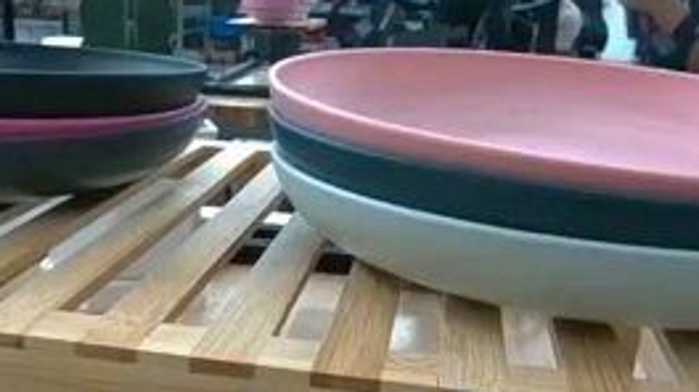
Please determine how far apart the point at (x=1, y=329) and the point at (x=353, y=125) are. (Unit: centimetres) Reply in plain English.
Approximately 9.3 cm.
How far does the point at (x=305, y=282) lie from the point of view of this shot in centimetres? Reply in plain English.
Close to 23.5 cm.
Give me the range from the camera to the point at (x=215, y=329). (Unit: centimetres) Reply in plain English.
Roughly 19.8 cm from the viewpoint.
What distance is the point at (x=1, y=329) from the camera at in centimetres? Reply in plain English.
Roughly 18.9 cm from the viewpoint.
Please estimate how far the point at (x=215, y=329) lies from the point at (x=305, y=282). (Unit: centimetres) Reply in plain English.
It comes to 4.3 cm.
the depth at the point at (x=597, y=300) in centimetres? Reply in plain English.
19.3 cm or so.
